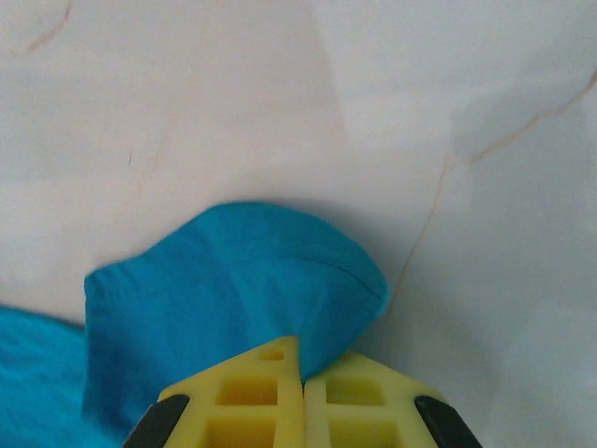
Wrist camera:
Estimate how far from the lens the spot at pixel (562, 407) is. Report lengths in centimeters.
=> 9.5 cm or so.
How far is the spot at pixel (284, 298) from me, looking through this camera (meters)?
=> Roughly 0.120 m from the viewpoint.
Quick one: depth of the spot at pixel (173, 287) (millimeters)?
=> Somewhere near 150 mm.
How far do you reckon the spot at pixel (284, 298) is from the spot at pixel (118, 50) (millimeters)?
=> 117 mm
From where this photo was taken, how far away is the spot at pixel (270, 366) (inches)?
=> It's about 2.9 in away.
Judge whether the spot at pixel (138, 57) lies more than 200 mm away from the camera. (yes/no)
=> No
